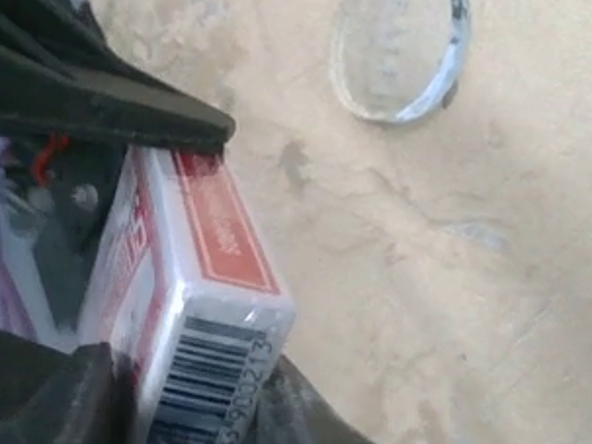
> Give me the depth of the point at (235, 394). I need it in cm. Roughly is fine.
around 12 cm
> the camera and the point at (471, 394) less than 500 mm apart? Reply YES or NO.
YES
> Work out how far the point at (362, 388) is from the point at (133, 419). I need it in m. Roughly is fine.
around 0.19 m
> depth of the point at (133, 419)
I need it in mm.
around 125 mm
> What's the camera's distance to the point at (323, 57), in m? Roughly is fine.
around 0.34 m
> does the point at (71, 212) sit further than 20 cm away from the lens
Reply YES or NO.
YES
